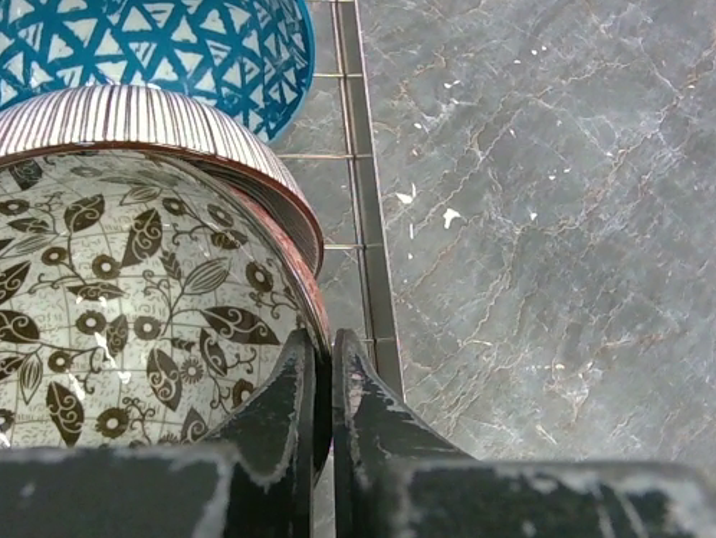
Q: Along the viewing direction, how far away is the point at x=85, y=56 in cm?
A: 20.5cm.
Q: Say the depth of the point at x=652, y=302. Give it in cm.
A: 30.0cm.
Q: How much distance separates the camera from the point at x=572, y=430 in cm?
A: 27.3cm.
Q: Estimate, in the real 3D scene, the distance from the point at x=179, y=61 to the point at x=424, y=409. Give it in cm.
A: 18.3cm.
Q: Quick one: depth of the point at x=529, y=68 in cm?
A: 32.1cm.
